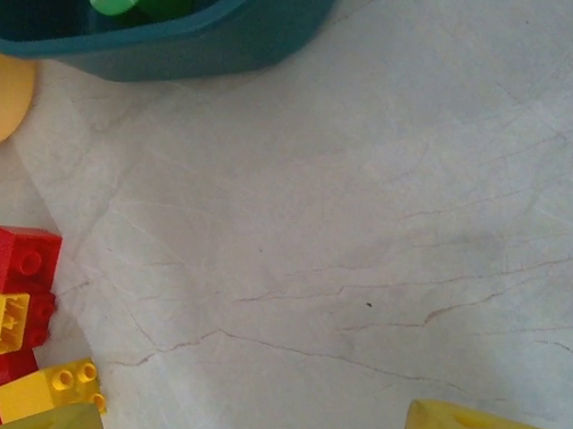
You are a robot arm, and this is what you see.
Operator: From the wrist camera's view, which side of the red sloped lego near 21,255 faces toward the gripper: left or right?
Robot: Right.
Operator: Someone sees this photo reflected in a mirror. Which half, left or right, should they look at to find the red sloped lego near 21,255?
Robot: Right.
